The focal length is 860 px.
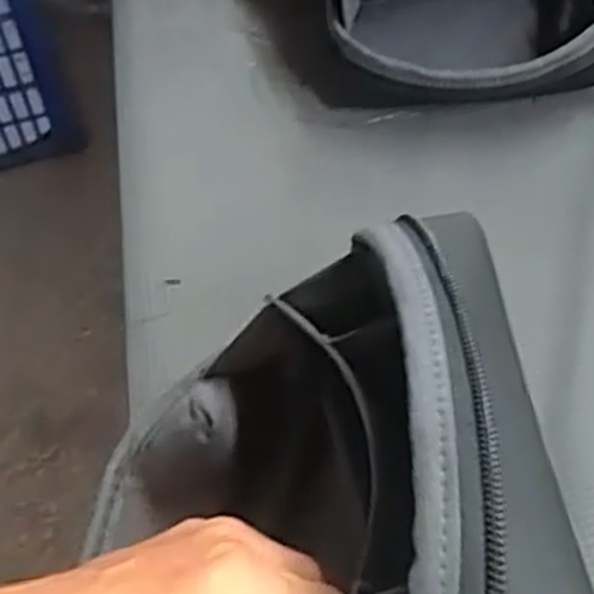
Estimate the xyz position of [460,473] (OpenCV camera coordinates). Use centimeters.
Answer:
(3.6, 3.8, 19.0)

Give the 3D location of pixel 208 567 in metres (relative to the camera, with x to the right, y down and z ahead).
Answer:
(-0.020, 0.063, 0.218)

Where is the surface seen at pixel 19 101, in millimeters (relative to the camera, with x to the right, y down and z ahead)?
(-547, -394, 1751)

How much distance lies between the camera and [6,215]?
1729mm

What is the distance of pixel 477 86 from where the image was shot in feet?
1.44

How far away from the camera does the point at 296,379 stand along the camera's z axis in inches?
12.38

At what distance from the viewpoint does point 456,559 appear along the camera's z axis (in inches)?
7.03

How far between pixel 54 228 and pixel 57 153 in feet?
0.77

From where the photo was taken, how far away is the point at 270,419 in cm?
32.0

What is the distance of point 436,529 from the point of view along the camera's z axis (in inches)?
7.19

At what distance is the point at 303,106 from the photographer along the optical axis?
19.60 inches

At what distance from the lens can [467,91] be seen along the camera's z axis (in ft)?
1.45

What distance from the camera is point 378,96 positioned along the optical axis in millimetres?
481

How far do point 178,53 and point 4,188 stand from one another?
1344mm
